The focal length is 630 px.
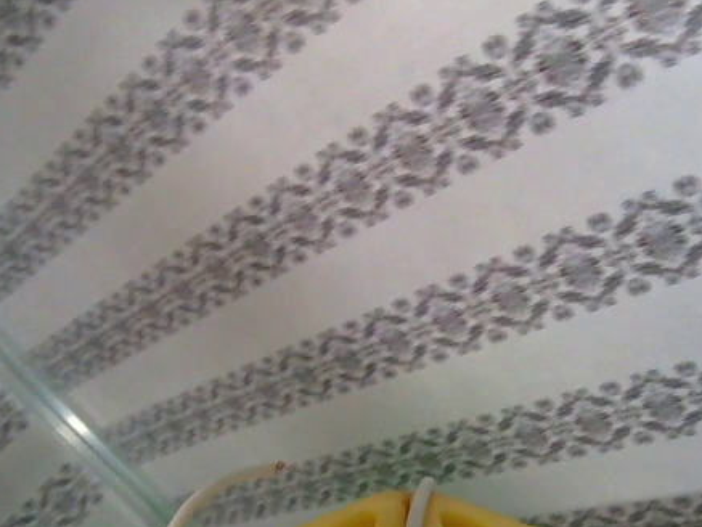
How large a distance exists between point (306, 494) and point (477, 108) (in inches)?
20.25

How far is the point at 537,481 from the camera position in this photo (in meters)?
0.57

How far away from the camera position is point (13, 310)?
779mm

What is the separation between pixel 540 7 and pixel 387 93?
11.5 centimetres

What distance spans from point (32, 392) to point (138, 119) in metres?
0.46

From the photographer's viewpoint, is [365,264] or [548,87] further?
[365,264]

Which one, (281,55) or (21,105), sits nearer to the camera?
(281,55)

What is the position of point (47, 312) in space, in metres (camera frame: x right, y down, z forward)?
(-0.350, 0.057, 0.753)

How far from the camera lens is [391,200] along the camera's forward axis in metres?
0.48

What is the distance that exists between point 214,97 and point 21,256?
35.3 cm

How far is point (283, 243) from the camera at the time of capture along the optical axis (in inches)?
21.52

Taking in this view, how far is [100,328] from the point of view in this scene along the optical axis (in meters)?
0.73

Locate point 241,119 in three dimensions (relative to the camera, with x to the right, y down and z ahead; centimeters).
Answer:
(-8.3, -11.1, 50.0)

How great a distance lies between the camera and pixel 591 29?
35.8cm

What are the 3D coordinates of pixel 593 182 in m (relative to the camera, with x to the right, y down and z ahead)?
(0.158, -0.053, 0.403)

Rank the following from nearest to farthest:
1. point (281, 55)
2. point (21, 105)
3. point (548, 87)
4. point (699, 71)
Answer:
point (699, 71)
point (548, 87)
point (281, 55)
point (21, 105)

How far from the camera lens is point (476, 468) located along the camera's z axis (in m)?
0.59

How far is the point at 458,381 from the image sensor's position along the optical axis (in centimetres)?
54.5

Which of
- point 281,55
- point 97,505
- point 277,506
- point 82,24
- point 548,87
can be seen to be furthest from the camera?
point 97,505

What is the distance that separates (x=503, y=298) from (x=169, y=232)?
31.3cm

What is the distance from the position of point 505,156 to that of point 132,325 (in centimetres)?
46.0

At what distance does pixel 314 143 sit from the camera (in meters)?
0.48

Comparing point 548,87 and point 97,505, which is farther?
point 97,505
